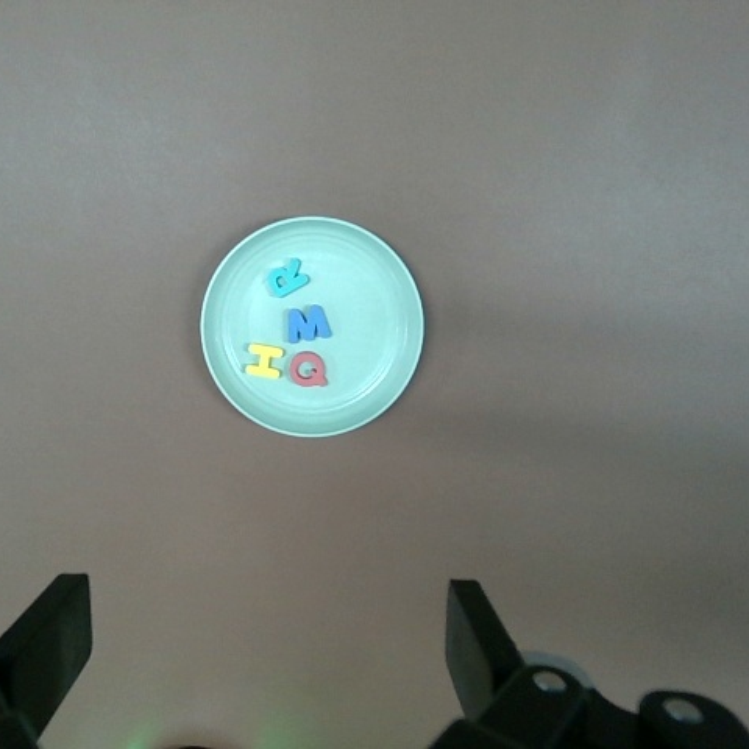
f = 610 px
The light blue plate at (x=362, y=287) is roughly 200 millimeters across.
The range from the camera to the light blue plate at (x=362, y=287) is 555 millimeters.
